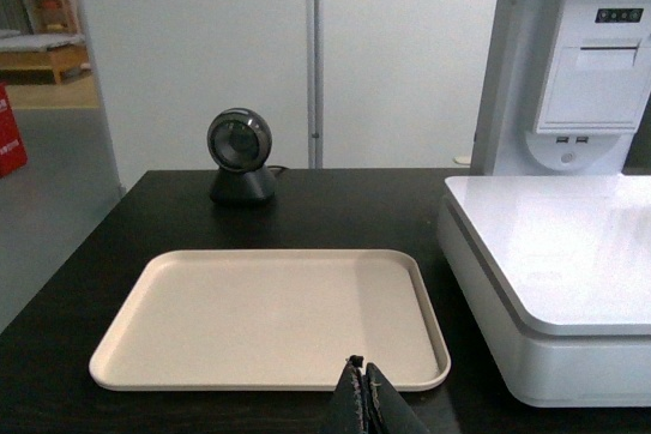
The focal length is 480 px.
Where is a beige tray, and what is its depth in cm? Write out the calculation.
Position in the image: (210, 319)
Edges: (114, 320), (435, 320)
Size in pixels = 435 - 114 = 321 px
True size: about 30.3 cm
Distance = focal length * true size / size in pixels = 480 * 30.3 / 321 = 45.3 cm
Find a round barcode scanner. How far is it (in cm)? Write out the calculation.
Position in the image: (239, 138)
Edges: (239, 108), (243, 204)
Size in pixels = sqrt((243 - 239)^2 + (204 - 108)^2) = 96 px
True size: about 13.5 cm
Distance = focal length * true size / size in pixels = 480 * 13.5 / 96 = 67.5 cm
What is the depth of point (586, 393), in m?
0.341
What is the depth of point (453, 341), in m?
0.440
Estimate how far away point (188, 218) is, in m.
0.682
